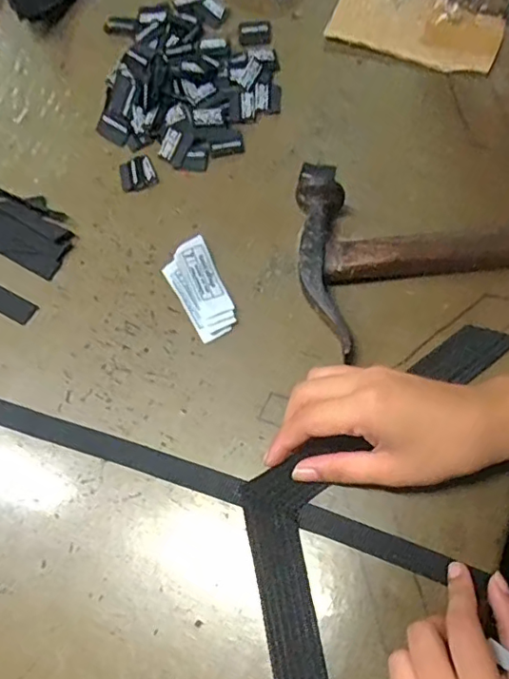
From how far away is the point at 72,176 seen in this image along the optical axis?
0.47 metres

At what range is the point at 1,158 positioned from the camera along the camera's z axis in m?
0.48

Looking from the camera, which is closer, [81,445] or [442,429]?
[442,429]

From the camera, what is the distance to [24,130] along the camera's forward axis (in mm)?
486

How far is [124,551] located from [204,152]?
0.29m

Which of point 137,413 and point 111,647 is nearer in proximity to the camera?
point 111,647

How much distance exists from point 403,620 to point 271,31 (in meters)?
0.45

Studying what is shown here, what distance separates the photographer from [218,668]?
0.29 meters

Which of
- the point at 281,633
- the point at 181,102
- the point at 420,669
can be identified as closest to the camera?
the point at 420,669

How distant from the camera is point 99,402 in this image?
14.94 inches

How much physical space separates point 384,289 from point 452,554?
0.18 m

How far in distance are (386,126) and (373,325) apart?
16.4 centimetres

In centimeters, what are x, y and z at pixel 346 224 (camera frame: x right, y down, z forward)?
(6.8, -7.7, 41.6)

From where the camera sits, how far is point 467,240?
37.2cm

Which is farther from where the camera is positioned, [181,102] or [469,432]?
[181,102]

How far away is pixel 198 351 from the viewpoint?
38.7 centimetres

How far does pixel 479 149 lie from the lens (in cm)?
43.1

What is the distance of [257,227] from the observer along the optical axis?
0.42 m

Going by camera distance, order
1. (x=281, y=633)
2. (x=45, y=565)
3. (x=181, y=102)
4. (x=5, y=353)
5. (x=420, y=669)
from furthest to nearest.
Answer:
1. (x=181, y=102)
2. (x=5, y=353)
3. (x=45, y=565)
4. (x=281, y=633)
5. (x=420, y=669)

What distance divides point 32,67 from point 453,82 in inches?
12.76

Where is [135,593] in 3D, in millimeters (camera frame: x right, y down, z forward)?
(-72, 154, 320)

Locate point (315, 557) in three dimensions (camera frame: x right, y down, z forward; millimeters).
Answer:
(36, 131, 312)

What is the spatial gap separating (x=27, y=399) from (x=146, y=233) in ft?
0.47
